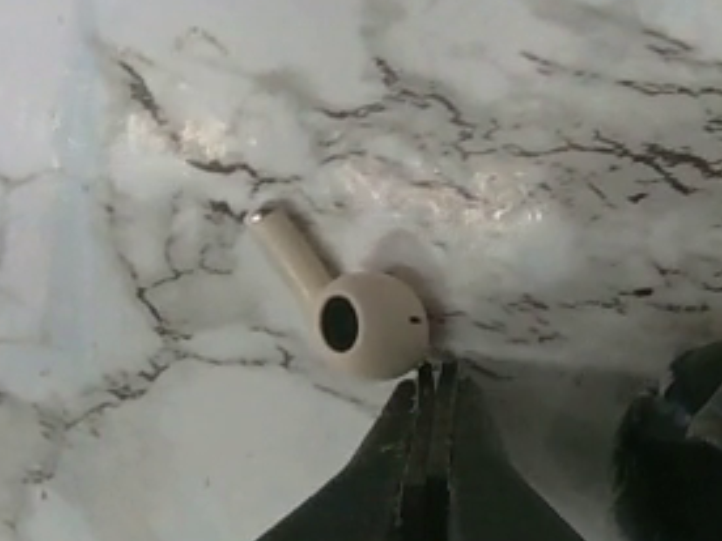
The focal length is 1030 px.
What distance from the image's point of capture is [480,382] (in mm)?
150

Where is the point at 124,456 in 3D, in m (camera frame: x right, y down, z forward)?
(-0.040, 0.032, 0.180)

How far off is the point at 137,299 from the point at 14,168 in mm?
28

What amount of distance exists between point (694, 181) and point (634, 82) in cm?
1.5

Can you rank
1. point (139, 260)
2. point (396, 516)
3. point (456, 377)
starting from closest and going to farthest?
point (396, 516), point (456, 377), point (139, 260)

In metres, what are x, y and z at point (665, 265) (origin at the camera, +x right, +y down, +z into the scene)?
(0.041, -0.001, 0.133)

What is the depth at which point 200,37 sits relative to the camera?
148 millimetres

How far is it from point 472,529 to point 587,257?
0.057m

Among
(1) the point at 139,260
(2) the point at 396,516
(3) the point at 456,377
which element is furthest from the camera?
(1) the point at 139,260

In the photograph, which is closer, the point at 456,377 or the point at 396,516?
the point at 396,516

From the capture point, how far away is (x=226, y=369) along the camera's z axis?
166mm

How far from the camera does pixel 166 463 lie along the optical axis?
178 millimetres

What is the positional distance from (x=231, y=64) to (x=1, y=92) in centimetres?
4.0

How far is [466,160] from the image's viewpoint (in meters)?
0.139

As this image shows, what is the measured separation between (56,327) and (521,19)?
94mm

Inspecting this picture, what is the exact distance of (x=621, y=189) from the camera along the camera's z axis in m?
0.132

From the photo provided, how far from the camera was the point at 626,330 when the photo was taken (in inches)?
5.45

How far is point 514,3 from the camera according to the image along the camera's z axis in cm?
12.9

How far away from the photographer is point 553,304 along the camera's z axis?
5.56 inches

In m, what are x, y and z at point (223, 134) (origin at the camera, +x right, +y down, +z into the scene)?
(-0.019, -0.020, 0.152)
